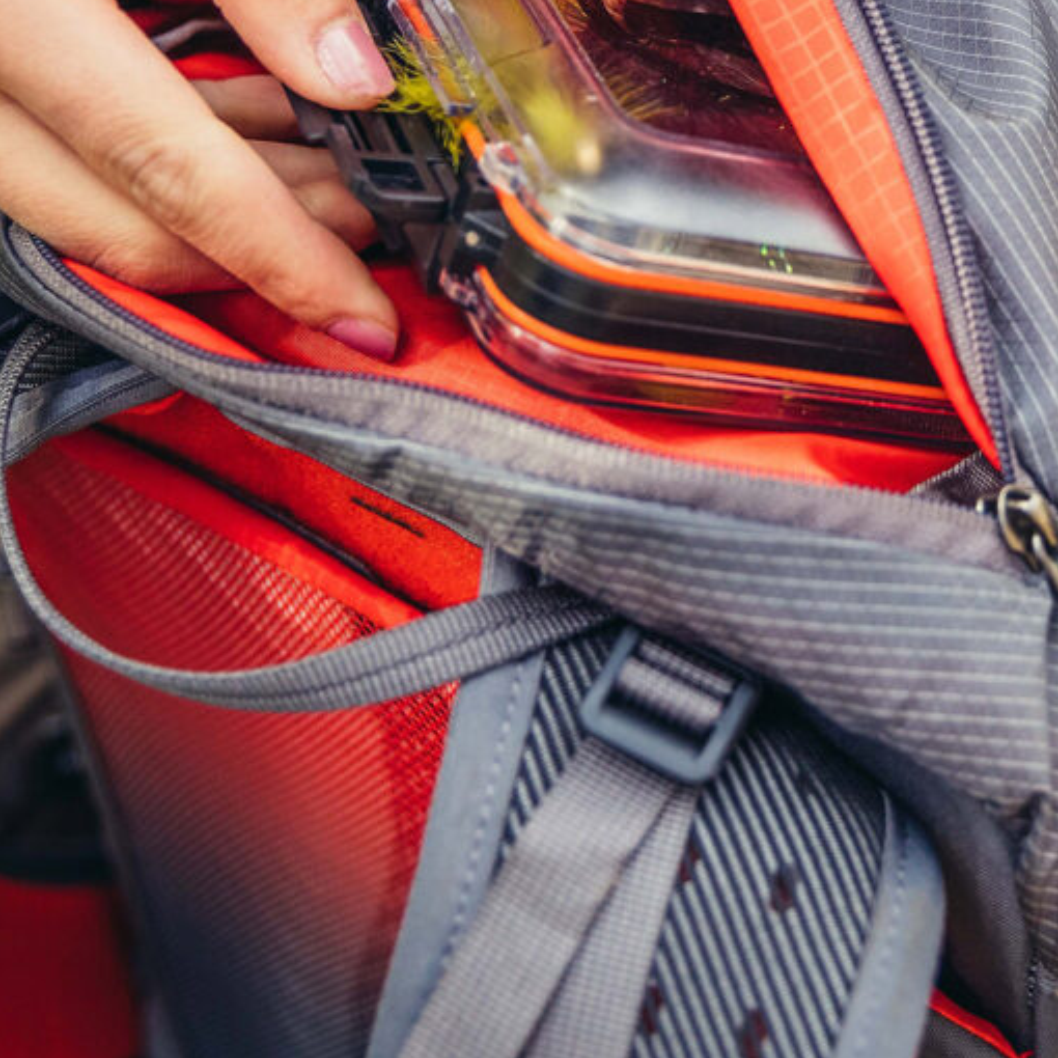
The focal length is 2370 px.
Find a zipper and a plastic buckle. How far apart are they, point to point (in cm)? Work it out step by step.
Zipper: at (913, 115), depth ≈ 49.5 cm
Plastic buckle: at (654, 722), depth ≈ 48.0 cm
Difference in the image plane ≈ 13.6 cm
Depth difference = 49.5 − 48.0 = 1.5 cm
Total distance = √(difference in the image plane² + depth difference²) = √(13.6² + 1.5²) = 13.7 cm
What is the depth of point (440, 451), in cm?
47.6
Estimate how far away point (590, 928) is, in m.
0.469
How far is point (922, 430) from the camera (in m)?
0.519
